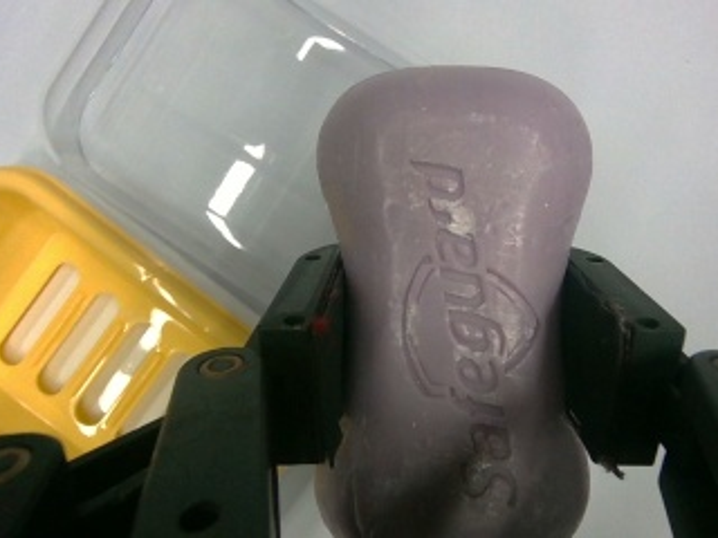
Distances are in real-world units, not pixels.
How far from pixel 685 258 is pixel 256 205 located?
0.519 feet

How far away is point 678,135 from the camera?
16.6cm

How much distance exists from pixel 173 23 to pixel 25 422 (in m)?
0.153

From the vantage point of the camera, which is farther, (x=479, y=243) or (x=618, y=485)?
(x=618, y=485)

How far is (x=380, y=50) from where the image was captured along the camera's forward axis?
7.00 inches

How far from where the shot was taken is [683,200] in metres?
0.166

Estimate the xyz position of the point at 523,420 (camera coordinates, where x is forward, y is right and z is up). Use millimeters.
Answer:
(72, 25, -23)

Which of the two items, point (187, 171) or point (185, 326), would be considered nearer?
point (185, 326)

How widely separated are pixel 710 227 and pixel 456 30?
117mm

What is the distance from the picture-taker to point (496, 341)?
7.2 cm

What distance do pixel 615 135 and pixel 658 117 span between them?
17mm

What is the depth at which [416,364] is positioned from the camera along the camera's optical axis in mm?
73

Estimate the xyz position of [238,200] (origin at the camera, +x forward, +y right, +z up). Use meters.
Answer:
(0.184, -0.044, 0.025)

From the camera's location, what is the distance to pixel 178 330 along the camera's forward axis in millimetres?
177

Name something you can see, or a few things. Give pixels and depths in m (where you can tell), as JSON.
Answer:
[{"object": "yellow slotted soap dish", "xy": [28, 303], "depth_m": 0.183}, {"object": "clear plastic lid", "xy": [198, 124]}]

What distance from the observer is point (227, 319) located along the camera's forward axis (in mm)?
151

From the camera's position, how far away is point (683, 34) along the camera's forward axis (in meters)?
0.166

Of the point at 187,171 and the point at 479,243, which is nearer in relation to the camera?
the point at 479,243
